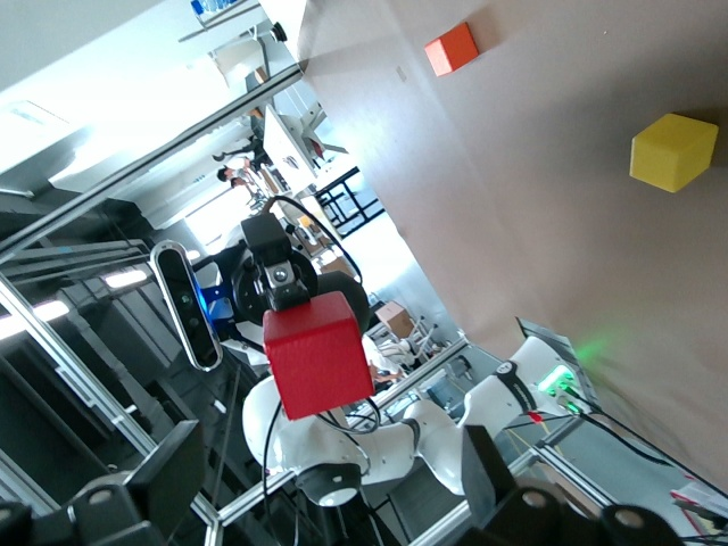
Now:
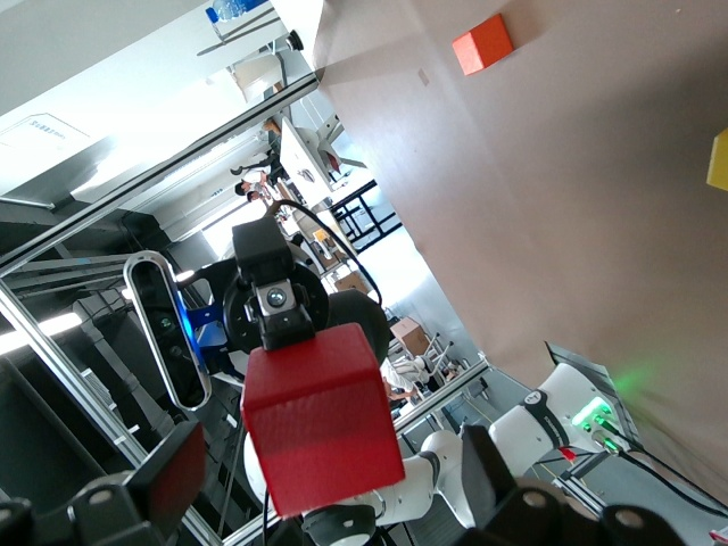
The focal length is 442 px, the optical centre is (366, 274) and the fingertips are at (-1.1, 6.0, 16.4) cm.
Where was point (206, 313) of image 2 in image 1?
[216, 291]
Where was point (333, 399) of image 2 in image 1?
[325, 339]
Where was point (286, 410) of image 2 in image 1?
[293, 346]
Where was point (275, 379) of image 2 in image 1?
[284, 328]
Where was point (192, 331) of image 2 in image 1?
[206, 306]
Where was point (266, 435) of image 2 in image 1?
[280, 363]
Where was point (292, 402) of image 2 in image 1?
[297, 341]
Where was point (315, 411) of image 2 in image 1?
[313, 347]
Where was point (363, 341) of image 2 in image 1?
[344, 303]
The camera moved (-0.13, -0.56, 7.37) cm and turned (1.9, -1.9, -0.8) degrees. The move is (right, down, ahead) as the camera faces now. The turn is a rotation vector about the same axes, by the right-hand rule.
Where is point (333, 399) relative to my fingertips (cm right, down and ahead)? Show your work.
Same point in image 1: (325, 339)
Lens distortion: small
Corrected for the turn = (325, 339) rotated by (-1.9, 1.9, 0.8) degrees = (339, 353)
Disparity in y = 353 - 399 = -46 px
Pixels from centre = 353 - 274 = 79 px
Depth = (focal length · move down - pixels from centre · move ahead) / disparity = (442 · (-0.56) - 79 · 7.37) / (-46) = (-247.52 - 582.23) / (-46) = -829.75 / (-46) = 18.0 cm
Right of the camera = (x - centre x) · depth / focal length = (333 - 366) · 18.0 / 442 = -1.3 cm
Down from the camera = (y - centre y) · depth / focal length = (399 - 274) · 18.0 / 442 = 5.1 cm
From the fingertips = (right, down, depth) - fingertips = (-1.3, 5.1, 18.0) - (-1.1, 6.0, 16.4) = (-0.2, -0.9, 1.6) cm
Between the fingers? no
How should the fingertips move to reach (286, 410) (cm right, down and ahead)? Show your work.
Same point in image 1: (293, 346)
Lens distortion: small
Corrected for the turn = (293, 346) rotated by (-1.9, 1.9, 0.8) degrees = (306, 360)
Disparity in y = 360 - 410 = -50 px
Pixels from centre = 360 - 274 = 86 px
Depth = (focal length · move down - pixels from centre · move ahead) / disparity = (442 · (-0.56) - 86 · 7.37) / (-50) = (-247.52 - 633.82) / (-50) = -881.34 / (-50) = 17.6 cm
Right of the camera = (x - centre x) · depth / focal length = (286 - 366) · 17.6 / 442 = -3.2 cm
Down from the camera = (y - centre y) · depth / focal length = (410 - 274) · 17.6 / 442 = 5.4 cm
From the fingertips = (right, down, depth) - fingertips = (-3.2, 5.4, 17.6) - (-1.1, 6.0, 16.4) = (-2.1, -0.6, 1.2) cm
Between the fingers? maybe
